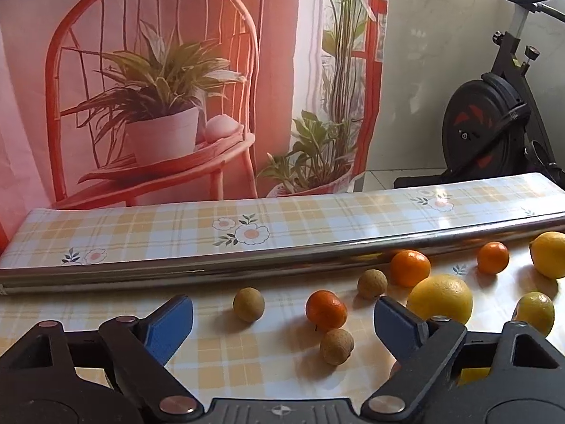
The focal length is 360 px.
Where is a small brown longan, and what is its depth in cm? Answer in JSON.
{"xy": [337, 347], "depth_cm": 25.6}
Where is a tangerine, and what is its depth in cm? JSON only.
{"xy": [325, 310], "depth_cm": 27.9}
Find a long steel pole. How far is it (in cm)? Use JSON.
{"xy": [213, 265], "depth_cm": 32.2}
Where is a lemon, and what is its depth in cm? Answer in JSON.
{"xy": [553, 253], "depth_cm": 31.5}
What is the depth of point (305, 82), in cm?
78.7
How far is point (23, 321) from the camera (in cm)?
27.0
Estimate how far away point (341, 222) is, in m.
0.432
